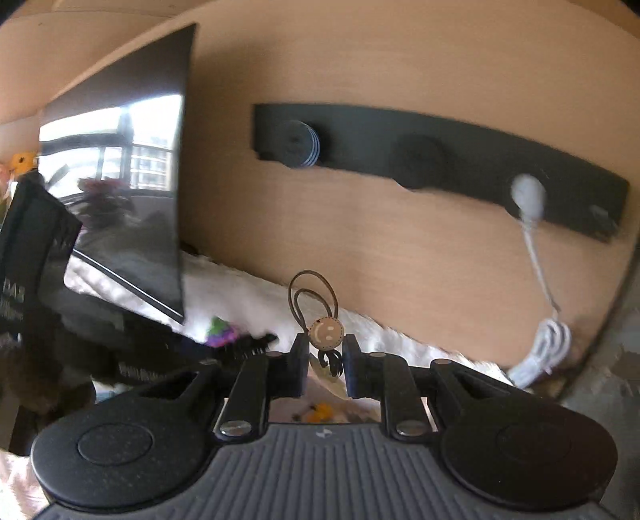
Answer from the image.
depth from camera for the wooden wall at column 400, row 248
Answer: 38.9 cm
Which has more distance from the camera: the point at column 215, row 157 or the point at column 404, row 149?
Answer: the point at column 215, row 157
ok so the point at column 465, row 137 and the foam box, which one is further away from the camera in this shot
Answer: not found
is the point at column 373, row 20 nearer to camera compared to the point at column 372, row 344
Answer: yes
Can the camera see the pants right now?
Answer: no
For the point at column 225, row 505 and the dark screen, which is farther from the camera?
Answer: the dark screen
